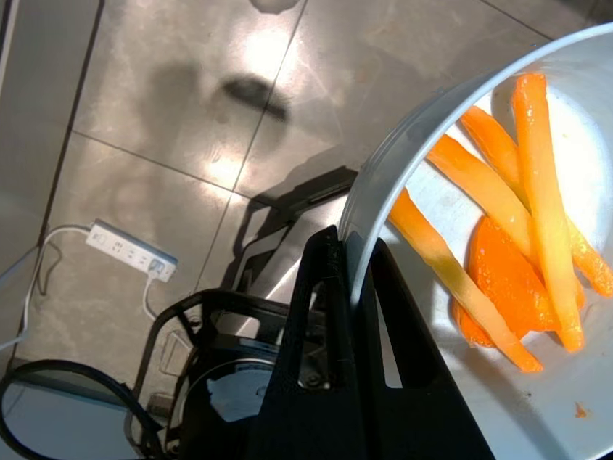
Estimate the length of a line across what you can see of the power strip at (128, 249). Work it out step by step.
Physical span ≈ 21.1 cm
Endpoints: (90, 230), (173, 272)
Span in pixels = √((173 - 90)² + (272 - 230)²) = 93 px
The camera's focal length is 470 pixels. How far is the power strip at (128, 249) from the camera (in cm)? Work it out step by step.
Distance from the camera = focal length × physical span / span in pixels = 470 × 21.1 / 93 = 106.6 cm
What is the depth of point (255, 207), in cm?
114.3
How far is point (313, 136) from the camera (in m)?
1.093
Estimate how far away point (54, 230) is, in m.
1.103
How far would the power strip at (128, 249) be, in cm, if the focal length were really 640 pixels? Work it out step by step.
Distance from the camera = focal length × physical span / span in pixels = 640 × 21.1 / 93 = 145.2 cm
